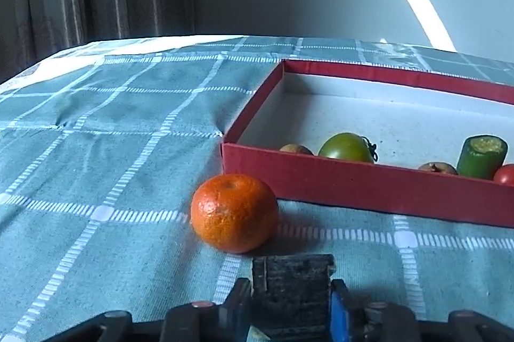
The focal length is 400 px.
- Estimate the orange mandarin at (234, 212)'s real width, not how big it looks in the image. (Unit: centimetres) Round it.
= 4
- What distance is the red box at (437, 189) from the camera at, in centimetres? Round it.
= 21
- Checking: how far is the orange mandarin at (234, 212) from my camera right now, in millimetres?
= 186
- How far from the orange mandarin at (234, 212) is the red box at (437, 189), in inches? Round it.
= 4
